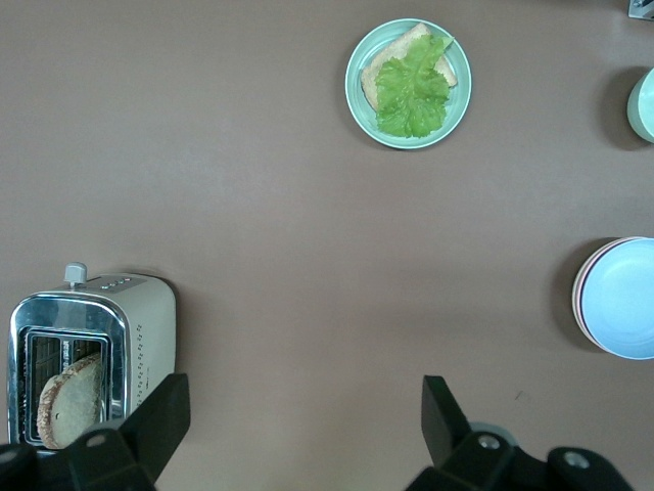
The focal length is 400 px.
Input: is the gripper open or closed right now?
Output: it's open, with the two black fingers spread wide apart.
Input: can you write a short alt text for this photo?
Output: a robot gripper over a table with bread in a toaster, a plate of bread and lettuce, and some stacked dishes.
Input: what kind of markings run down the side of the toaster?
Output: there are columns of small dark marks on its pale side.
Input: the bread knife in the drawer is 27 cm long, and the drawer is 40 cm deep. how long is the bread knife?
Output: the bread knife is 27 cm long.
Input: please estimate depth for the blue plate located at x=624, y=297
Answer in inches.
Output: 26.0
